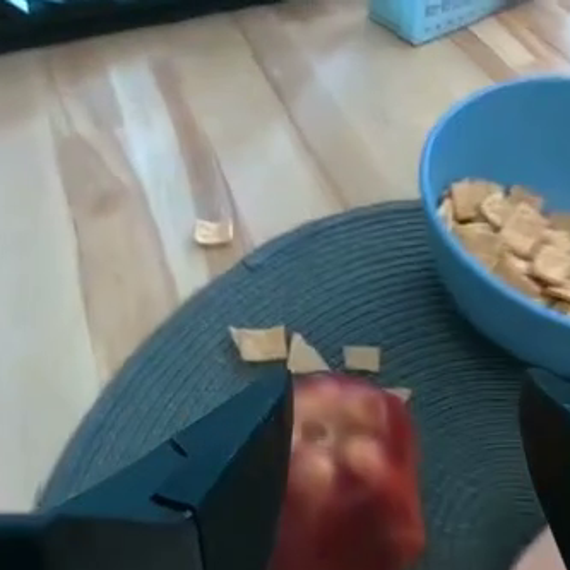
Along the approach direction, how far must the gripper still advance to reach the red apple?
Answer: 1.9 cm
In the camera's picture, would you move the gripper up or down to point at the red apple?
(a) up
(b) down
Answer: b
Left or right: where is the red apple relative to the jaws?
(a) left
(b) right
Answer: a
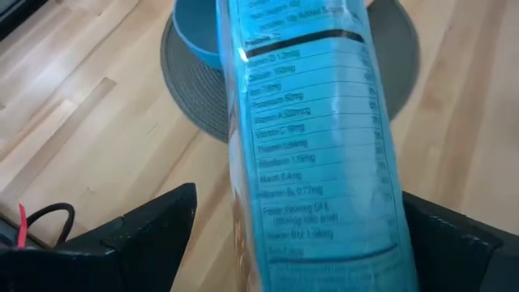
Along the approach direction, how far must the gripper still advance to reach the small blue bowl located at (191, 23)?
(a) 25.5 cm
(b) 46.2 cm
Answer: a
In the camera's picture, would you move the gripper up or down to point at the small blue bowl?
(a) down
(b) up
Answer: b
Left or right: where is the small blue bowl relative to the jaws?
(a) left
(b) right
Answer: a
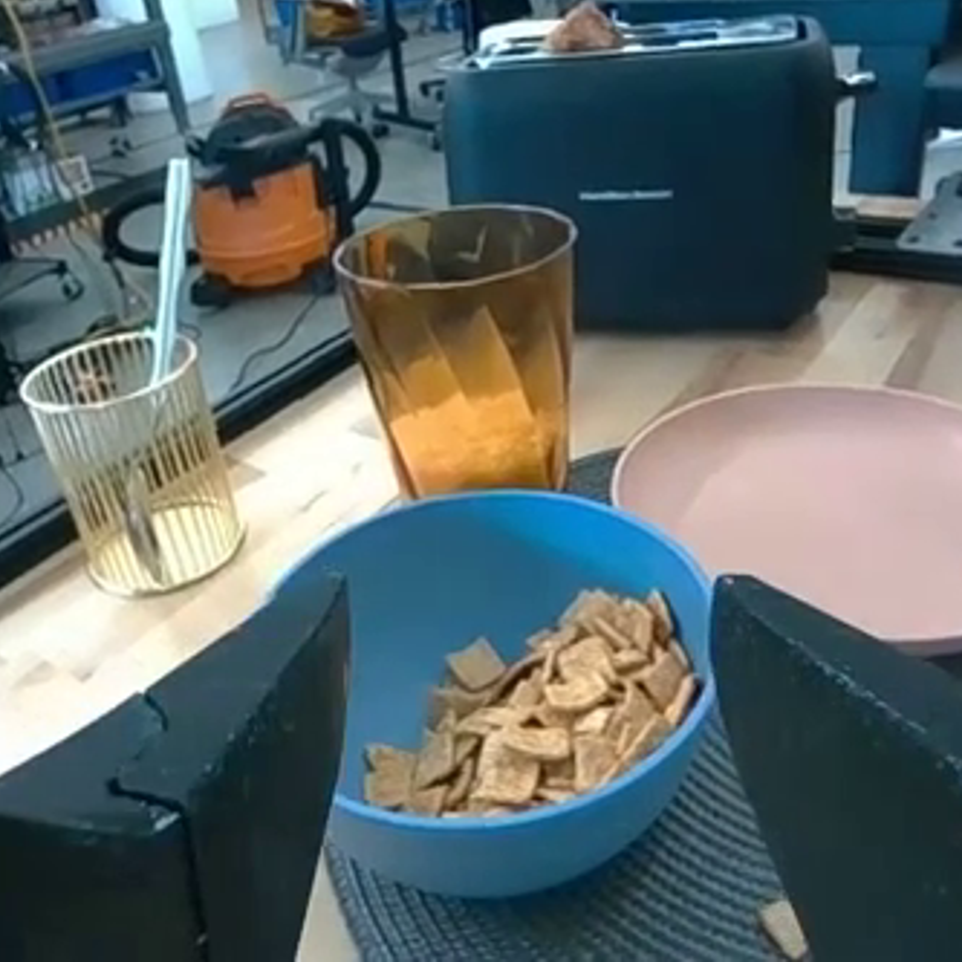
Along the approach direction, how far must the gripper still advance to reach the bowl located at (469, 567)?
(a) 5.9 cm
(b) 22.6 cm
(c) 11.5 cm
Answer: b
